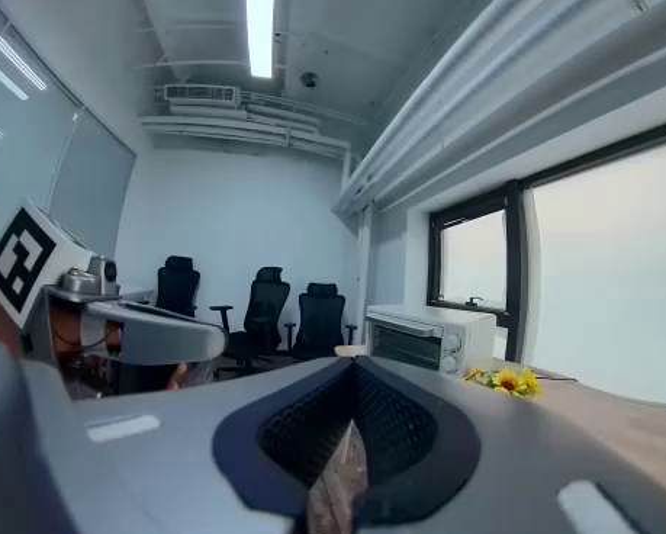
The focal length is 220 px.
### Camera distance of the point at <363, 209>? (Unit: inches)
104.8

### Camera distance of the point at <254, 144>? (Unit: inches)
104.3

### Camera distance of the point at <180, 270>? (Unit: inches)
91.3

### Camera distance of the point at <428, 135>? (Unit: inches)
43.8

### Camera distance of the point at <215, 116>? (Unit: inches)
79.7

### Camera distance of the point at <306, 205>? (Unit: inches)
109.8

